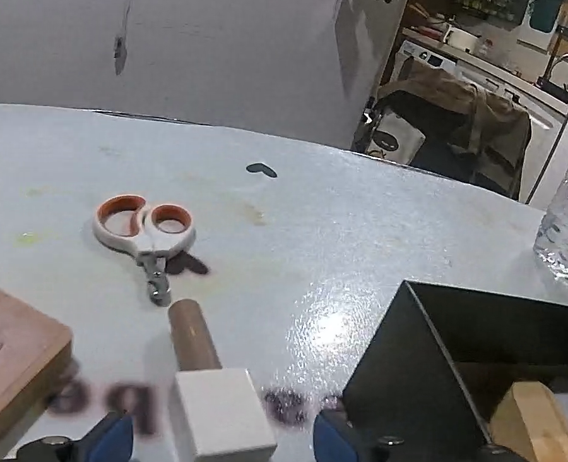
(1) How long would a straight line from the point at (459, 46) to the point at (189, 174) be, in mm? Tell me briefly.
Solution: Taking depth into account, the point at (459, 46) and the point at (189, 174) are 2595 mm apart.
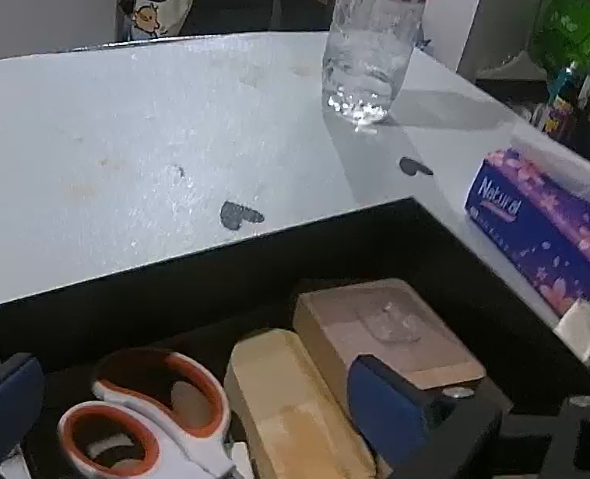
(2) How long would a straight line from the point at (40, 197) to the point at (395, 396) be, in mm? Tell me briefly.
Solution: Taking depth into account, the point at (40, 197) and the point at (395, 396) are 266 mm apart.
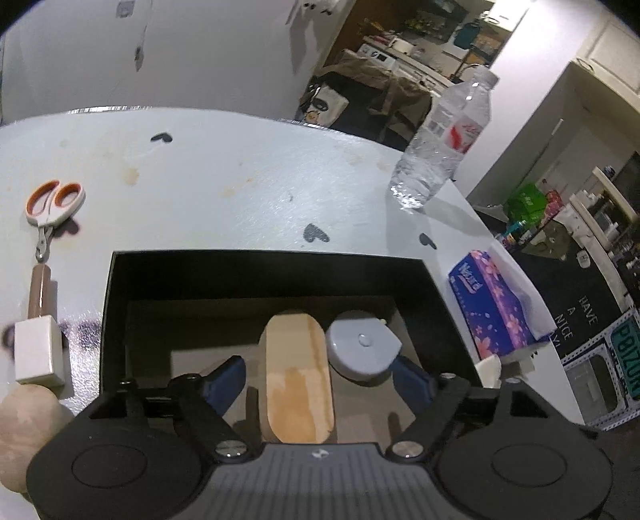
(3) How long would a straight line from the point at (360, 448) to the point at (153, 365) be, in mm? Tell me briefly.
Solution: Taking depth into account, the point at (360, 448) and the point at (153, 365) are 147 mm apart.
